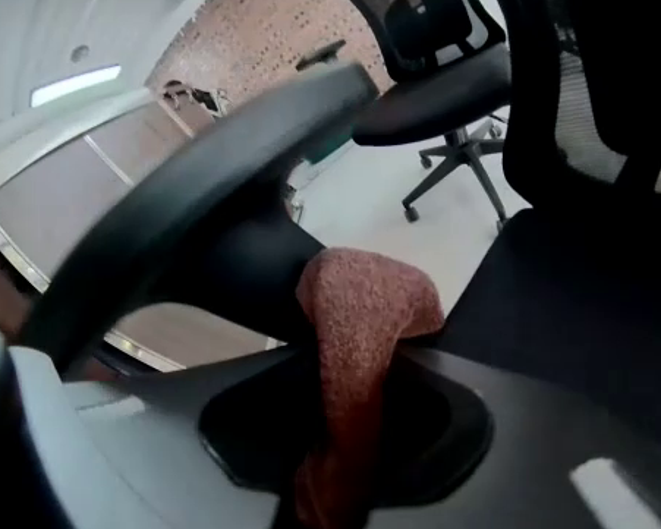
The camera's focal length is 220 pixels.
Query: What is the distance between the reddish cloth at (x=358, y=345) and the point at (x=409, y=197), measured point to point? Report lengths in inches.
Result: 34.2 inches
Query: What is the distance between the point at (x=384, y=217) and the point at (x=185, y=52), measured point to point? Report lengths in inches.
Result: 128.5 inches
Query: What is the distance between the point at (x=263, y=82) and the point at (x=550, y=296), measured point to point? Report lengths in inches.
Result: 123.8 inches
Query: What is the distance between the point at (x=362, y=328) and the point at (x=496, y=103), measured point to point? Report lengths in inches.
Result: 21.0 inches
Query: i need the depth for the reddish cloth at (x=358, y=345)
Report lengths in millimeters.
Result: 79 millimeters
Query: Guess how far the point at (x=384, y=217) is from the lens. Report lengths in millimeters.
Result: 1028 millimeters
